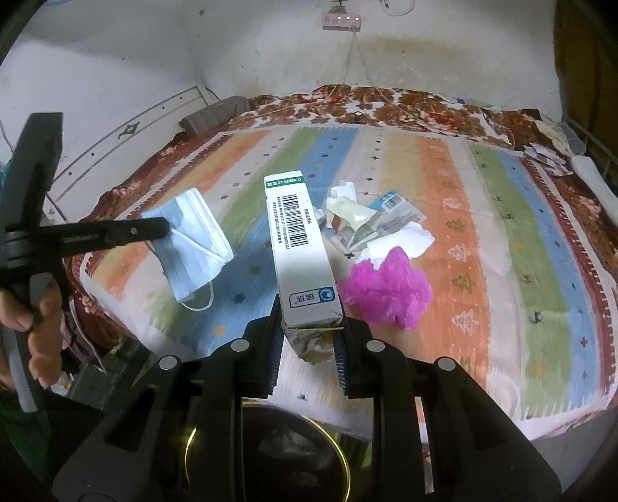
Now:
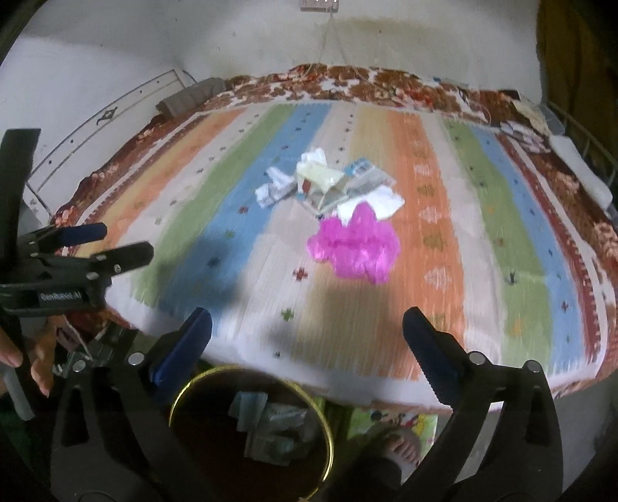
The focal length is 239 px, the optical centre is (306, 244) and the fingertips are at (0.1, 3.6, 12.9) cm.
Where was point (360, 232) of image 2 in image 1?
[393, 280]
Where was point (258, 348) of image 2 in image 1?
[283, 390]
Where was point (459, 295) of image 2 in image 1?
[484, 339]
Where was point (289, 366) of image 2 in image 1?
[313, 408]
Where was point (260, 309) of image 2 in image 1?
[287, 351]
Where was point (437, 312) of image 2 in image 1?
[463, 357]
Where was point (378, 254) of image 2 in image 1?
[409, 302]
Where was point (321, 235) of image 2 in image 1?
[353, 280]
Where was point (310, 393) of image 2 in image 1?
[329, 429]
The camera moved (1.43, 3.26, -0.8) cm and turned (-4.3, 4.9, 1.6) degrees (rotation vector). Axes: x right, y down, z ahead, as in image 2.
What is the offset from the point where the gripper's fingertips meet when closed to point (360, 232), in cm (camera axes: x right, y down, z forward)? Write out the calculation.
Match in image 1: (393, 280)
Lens distortion: too large to triangulate
Depth by eye ≈ 27.0 cm
Right of the camera = (x − centre x) × depth / focal length = (360 − 306) × 27.0 / 239 = 6.1 cm
Down from the camera = (y − centre y) × depth / focal length = (232 − 244) × 27.0 / 239 = -1.4 cm
Offset = (right, down, depth) − fingertips = (6.1, -1.4, 27.0) − (0.1, 3.6, 12.9) = (6.0, -5.0, 14.1) cm
Between the fingers? no
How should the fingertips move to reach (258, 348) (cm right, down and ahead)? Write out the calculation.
Match in image 1: (283, 390)
Lens distortion: too large to triangulate
Depth by eye ≈ 27.2 cm
Right of the camera ≈ -6.0 cm
Down from the camera ≈ 13.0 cm
Offset = (right, down, depth) − fingertips = (-6.0, 13.0, 27.2) − (0.1, 3.6, 12.9) = (-6.1, 9.4, 14.3) cm
Between the fingers? no
